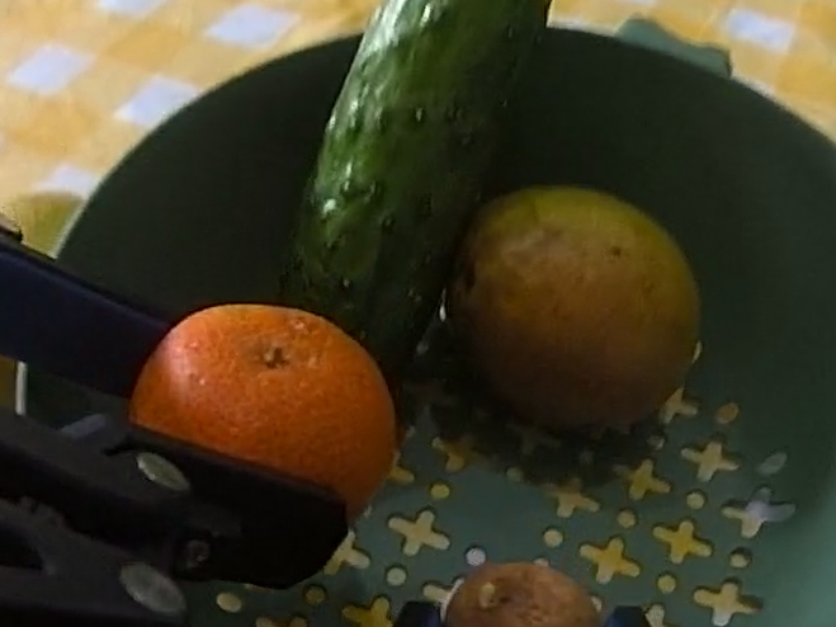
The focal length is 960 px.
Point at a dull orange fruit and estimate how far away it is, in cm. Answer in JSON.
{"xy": [269, 387], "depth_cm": 15.0}
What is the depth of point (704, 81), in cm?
22.9
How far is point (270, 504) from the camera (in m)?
0.133
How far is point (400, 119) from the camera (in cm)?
19.8
